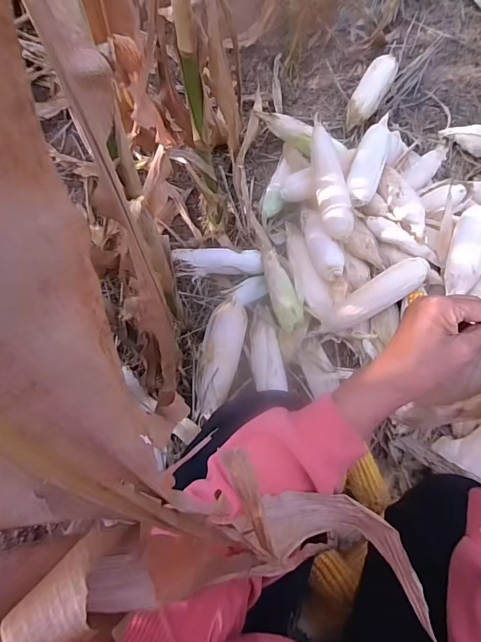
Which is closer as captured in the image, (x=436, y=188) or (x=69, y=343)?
(x=69, y=343)

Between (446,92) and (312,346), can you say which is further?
(446,92)

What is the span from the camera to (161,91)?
71.7 centimetres

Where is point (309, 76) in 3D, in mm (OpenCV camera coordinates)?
(189, -666, 1050)

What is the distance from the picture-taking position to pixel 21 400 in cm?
9.3

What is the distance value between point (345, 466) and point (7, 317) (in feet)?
1.020

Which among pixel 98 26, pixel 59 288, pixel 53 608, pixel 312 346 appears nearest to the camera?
pixel 59 288

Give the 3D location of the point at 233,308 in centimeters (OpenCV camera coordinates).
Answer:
(-1.1, -2.7, 78.9)

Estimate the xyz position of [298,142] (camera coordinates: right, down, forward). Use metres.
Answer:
(0.131, -0.398, 0.870)

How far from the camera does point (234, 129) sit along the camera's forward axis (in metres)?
0.685

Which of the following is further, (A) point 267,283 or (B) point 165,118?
(A) point 267,283

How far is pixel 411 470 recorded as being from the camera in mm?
709

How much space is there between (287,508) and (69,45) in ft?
1.172

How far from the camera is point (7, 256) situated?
0.081 meters

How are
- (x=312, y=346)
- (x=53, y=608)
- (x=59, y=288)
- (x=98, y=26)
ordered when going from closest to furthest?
(x=59, y=288)
(x=53, y=608)
(x=98, y=26)
(x=312, y=346)

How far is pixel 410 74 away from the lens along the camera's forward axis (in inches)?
39.47

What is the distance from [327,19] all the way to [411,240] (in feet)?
2.545

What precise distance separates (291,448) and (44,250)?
11.47 inches

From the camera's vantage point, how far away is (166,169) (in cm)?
60.5

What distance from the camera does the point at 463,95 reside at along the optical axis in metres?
0.993

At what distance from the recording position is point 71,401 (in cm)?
10.8

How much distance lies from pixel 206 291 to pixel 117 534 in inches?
27.68

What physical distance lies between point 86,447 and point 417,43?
1359 millimetres
